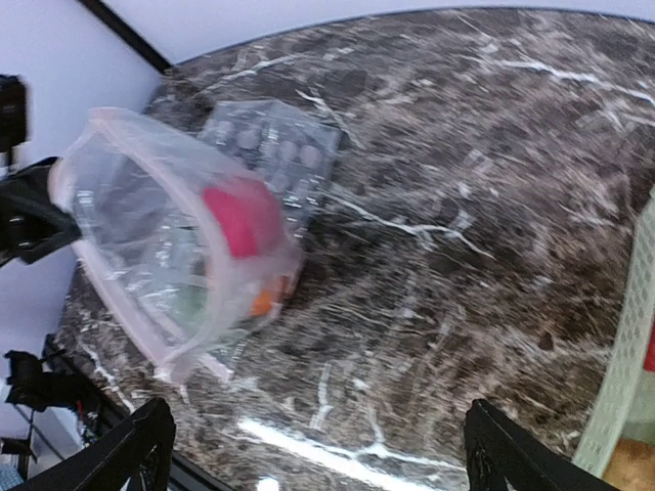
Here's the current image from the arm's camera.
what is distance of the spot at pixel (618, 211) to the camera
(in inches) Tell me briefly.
Relative to the camera, the spot at pixel (618, 211) sits at a depth of 9.9in.
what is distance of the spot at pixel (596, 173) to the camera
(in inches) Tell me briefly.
Relative to the camera, the spot at pixel (596, 173) sits at a depth of 10.8in.
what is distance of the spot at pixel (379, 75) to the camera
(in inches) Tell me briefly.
Relative to the camera, the spot at pixel (379, 75) sits at a depth of 17.2in.
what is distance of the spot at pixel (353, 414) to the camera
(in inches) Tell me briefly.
Relative to the camera, the spot at pixel (353, 414) sits at a depth of 12.0in.
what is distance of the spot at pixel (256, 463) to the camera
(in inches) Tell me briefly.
Relative to the camera, the spot at pixel (256, 463) sits at a depth of 12.8in.
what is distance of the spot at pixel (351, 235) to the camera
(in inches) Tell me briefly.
Relative to the camera, the spot at pixel (351, 235) sits at a depth of 14.6in.
